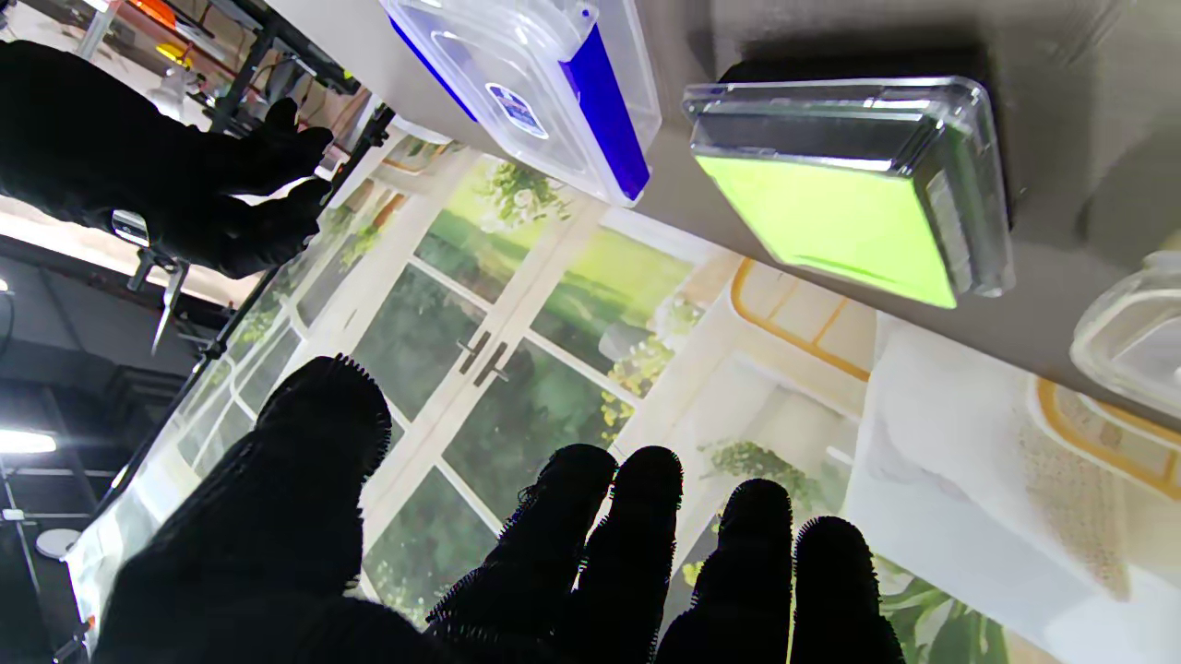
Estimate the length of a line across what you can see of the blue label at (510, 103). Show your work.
Physical size: about 5.2 cm
Edge pixels: (490, 83), (546, 139)
Size in the image = sqrt((546 - 490)^2 + (139 - 83)^2) = 79 px
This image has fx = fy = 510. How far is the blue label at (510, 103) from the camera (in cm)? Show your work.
Depth = focal length * physical size / size in the image = 510 * 5.2 / 79 = 33.6 cm
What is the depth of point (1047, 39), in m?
0.181
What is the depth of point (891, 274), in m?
0.292
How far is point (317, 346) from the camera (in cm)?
90.4
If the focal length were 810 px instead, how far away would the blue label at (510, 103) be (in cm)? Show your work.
Depth = focal length * physical size / size in the image = 810 * 5.2 / 79 = 53.3 cm
